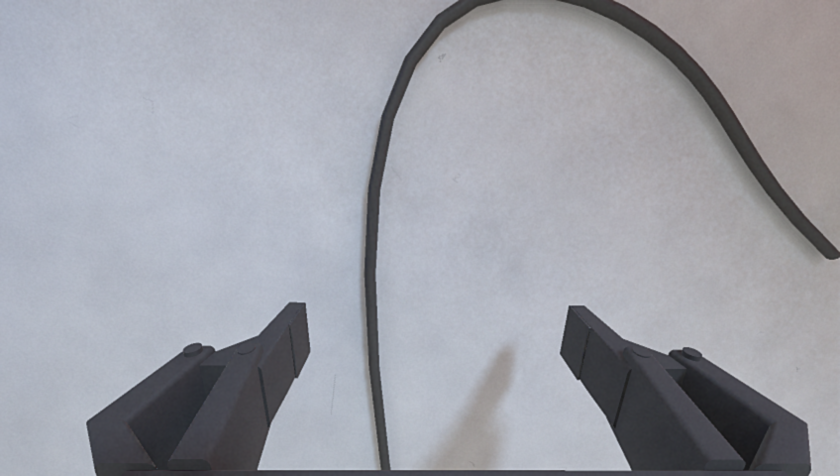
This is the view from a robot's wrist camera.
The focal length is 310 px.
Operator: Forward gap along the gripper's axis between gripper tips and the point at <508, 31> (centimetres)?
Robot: 3.0 centimetres
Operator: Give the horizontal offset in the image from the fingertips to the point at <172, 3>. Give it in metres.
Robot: Left 0.094 metres
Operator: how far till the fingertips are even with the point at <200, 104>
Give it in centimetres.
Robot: 2.3 centimetres
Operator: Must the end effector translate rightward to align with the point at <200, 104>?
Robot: Nope
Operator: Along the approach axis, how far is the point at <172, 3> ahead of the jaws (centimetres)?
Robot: 2.4 centimetres
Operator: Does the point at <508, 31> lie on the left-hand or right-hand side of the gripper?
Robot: Right
